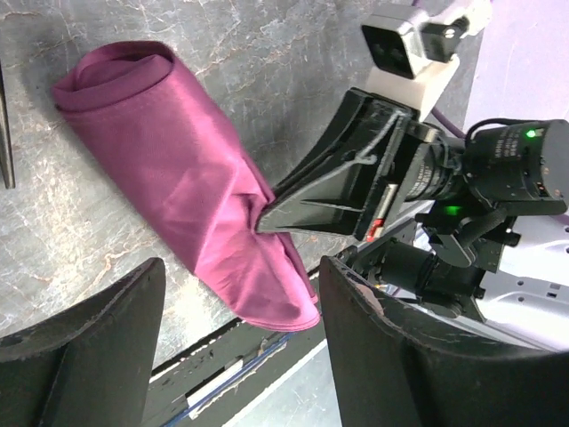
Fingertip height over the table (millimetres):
122
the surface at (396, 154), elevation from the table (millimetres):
101
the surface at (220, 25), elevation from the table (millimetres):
0
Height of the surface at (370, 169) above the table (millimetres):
90
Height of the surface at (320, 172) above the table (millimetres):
69
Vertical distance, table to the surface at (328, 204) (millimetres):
76
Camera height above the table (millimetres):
217
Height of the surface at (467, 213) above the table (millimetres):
132
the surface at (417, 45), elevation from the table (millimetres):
102
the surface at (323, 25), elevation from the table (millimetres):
0
